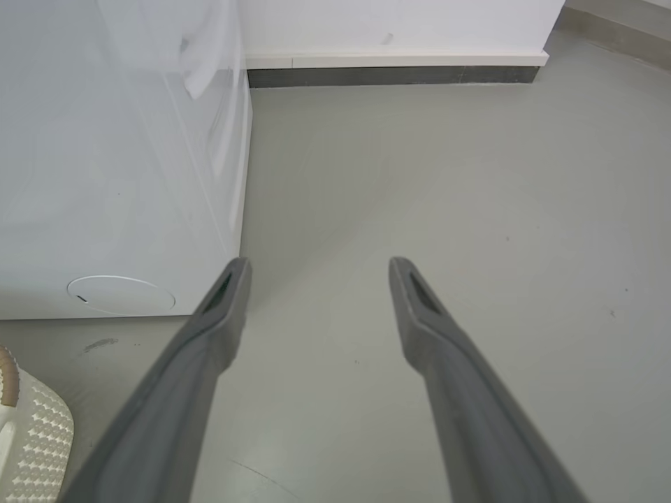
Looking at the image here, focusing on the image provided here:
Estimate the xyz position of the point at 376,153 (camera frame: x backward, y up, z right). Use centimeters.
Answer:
(-69.0, 19.6, 8.0)

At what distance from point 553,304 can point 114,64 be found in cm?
57.3

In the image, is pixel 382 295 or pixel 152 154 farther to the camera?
pixel 382 295

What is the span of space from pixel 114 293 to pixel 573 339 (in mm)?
586

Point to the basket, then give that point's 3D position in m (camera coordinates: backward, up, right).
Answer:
(2, 363), at (-0.275, -0.098, -0.290)

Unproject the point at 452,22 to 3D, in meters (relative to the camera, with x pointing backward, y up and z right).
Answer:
(-0.724, 0.482, 0.246)

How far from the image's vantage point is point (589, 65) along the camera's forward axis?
0.914 m

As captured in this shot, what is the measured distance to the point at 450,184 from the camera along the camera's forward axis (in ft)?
2.117

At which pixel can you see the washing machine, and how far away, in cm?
[57, 175], 23.0 cm

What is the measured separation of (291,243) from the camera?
0.557 meters

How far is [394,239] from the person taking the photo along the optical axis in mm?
569

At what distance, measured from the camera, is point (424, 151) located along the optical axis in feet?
2.282

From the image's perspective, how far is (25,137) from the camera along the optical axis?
0.202 metres

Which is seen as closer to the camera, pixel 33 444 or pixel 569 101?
pixel 33 444

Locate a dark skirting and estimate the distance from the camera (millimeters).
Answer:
(393, 73), 801 millimeters

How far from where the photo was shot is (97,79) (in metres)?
0.180

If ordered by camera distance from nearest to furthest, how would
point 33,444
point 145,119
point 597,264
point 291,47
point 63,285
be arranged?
point 145,119
point 33,444
point 63,285
point 597,264
point 291,47

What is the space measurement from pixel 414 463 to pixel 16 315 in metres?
0.518

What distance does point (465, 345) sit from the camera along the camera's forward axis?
8.0cm

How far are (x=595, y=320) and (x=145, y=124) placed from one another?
589mm
